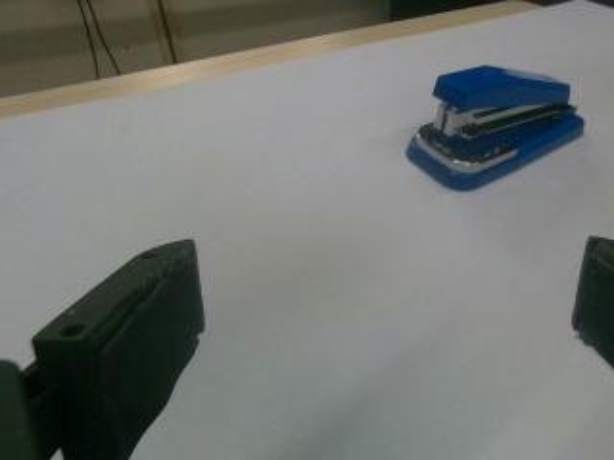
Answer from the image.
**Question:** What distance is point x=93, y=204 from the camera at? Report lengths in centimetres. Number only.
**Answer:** 24.6

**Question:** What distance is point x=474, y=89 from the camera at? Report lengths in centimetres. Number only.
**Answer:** 21.8

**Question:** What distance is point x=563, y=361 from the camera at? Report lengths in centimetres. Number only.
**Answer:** 16.0

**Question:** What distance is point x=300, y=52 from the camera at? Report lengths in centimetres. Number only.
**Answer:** 46.5

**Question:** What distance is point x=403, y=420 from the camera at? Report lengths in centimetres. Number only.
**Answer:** 14.7

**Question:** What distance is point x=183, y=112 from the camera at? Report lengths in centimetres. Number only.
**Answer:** 32.4

